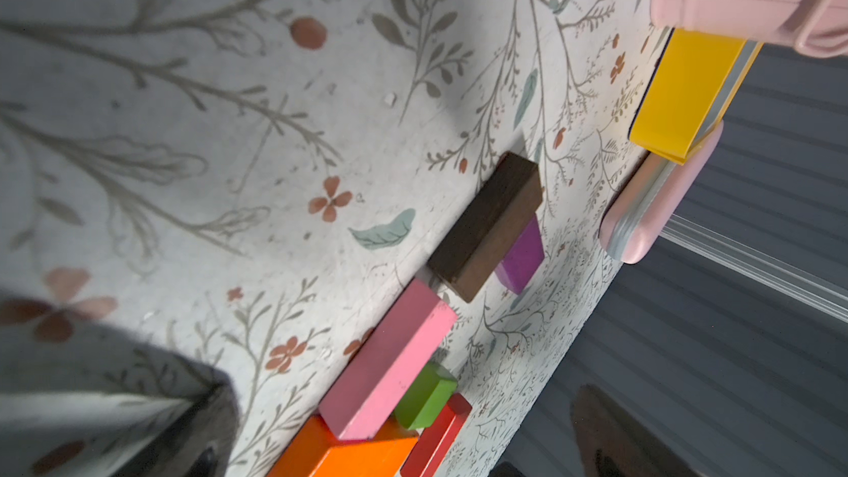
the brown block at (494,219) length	2.4 in.
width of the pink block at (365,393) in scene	1.0 in.
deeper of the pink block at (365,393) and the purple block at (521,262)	The purple block.
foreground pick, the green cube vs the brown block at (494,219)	The brown block.
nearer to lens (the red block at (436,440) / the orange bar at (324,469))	The orange bar.
